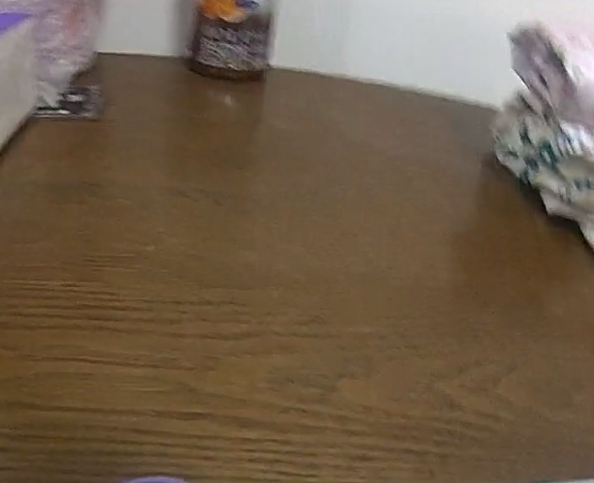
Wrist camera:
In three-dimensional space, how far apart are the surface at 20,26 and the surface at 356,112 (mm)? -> ~240 millimetres
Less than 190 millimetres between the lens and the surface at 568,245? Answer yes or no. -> no
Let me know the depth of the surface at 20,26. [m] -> The depth is 0.31 metres.
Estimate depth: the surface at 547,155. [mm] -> 378 millimetres from the camera.
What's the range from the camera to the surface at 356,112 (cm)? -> I'd estimate 45 centimetres.
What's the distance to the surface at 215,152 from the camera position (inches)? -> 14 inches.
